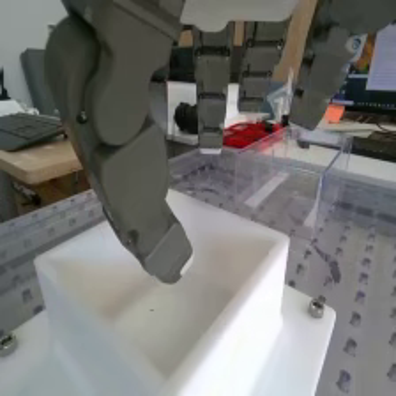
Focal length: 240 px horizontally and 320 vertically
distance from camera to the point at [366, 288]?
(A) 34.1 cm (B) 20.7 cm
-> (B) 20.7 cm
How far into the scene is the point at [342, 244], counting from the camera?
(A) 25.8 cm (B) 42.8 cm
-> (A) 25.8 cm
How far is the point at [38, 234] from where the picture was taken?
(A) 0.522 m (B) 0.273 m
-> (B) 0.273 m
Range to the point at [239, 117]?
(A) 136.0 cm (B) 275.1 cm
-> (A) 136.0 cm
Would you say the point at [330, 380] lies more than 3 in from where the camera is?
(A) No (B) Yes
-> (B) Yes
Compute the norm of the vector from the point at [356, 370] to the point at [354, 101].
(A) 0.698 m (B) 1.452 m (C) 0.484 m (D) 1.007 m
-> (D) 1.007 m
